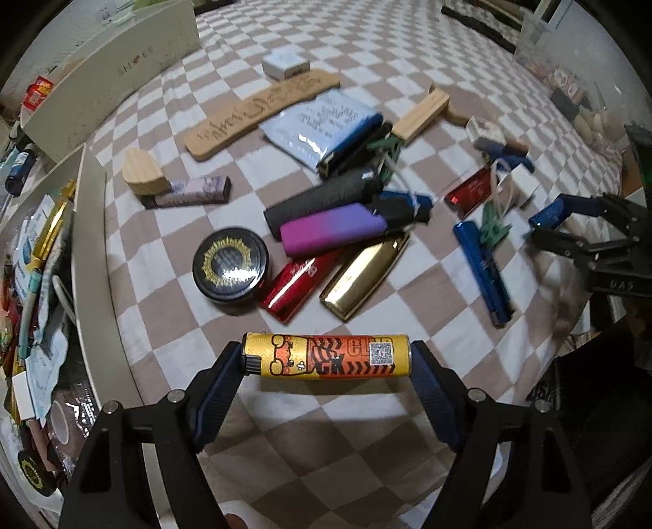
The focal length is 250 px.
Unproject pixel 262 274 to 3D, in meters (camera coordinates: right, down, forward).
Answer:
(-0.037, -0.003, 0.149)

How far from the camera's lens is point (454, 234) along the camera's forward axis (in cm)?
19.0

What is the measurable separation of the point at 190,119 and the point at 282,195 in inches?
6.70

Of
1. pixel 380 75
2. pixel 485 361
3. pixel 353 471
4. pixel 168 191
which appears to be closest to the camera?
pixel 353 471

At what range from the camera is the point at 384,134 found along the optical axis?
0.201 meters

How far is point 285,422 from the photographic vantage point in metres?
0.143

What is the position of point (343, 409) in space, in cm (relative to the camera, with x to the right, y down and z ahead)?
(1.3, 8.6, 14.9)

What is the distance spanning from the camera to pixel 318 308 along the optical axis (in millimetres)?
169

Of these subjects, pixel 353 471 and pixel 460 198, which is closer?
pixel 353 471

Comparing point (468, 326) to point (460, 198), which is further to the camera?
point (460, 198)

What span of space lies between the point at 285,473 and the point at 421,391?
4.74 inches

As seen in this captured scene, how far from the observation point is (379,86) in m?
0.241

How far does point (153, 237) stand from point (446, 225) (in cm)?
25.1

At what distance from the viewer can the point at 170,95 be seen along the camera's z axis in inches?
9.14

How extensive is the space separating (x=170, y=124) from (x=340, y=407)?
1.108 ft

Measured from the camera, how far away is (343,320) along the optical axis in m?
0.166

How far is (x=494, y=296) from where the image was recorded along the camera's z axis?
168 millimetres

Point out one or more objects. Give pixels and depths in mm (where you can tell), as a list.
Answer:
- gold lighter (365, 277): 166 mm
- purple lighter (332, 230): 162 mm
- black round tin (230, 265): 149 mm
- white container (88, 261)
